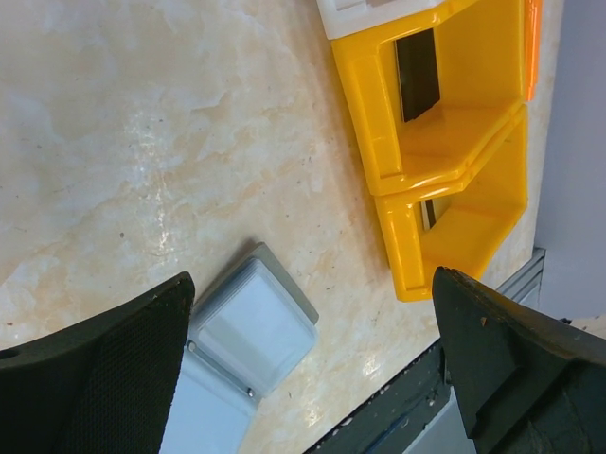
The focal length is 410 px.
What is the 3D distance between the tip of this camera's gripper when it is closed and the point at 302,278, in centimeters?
17.8

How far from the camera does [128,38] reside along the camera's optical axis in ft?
0.671

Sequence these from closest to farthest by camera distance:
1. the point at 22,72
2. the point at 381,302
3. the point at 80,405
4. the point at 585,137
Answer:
1. the point at 80,405
2. the point at 22,72
3. the point at 381,302
4. the point at 585,137

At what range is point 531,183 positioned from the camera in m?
0.680

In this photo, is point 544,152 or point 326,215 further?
point 544,152

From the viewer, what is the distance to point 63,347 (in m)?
0.077

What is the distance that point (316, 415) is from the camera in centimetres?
37.5

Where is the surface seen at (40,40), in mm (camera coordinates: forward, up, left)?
(181, 81, 114)

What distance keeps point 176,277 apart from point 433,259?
0.322m

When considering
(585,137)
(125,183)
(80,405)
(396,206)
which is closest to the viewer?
(80,405)

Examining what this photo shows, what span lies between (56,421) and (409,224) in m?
0.298

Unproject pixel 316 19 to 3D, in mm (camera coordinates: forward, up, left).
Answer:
(284, 145, -10)

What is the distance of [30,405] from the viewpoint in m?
0.063

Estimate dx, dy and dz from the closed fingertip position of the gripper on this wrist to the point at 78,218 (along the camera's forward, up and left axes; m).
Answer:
(0.056, 0.024, 0.117)

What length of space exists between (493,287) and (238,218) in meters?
0.515

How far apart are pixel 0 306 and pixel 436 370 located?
19.24 inches

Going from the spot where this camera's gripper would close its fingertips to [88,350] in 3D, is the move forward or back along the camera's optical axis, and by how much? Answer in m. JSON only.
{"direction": "back", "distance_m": 0.071}

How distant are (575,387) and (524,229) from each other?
2.302 feet

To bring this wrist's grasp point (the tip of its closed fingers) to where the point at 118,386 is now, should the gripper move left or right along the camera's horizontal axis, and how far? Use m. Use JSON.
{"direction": "left", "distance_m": 0.046}

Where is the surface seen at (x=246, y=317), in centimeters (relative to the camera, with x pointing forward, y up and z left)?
(27.0, -5.9, 3.7)

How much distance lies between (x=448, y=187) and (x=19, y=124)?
0.267 meters

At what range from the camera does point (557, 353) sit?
7.7 centimetres

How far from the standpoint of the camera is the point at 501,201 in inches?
17.04

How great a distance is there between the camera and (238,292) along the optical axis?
0.853ft

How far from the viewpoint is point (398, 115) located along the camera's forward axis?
367 millimetres

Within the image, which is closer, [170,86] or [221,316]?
[170,86]

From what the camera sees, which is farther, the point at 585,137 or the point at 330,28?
the point at 585,137
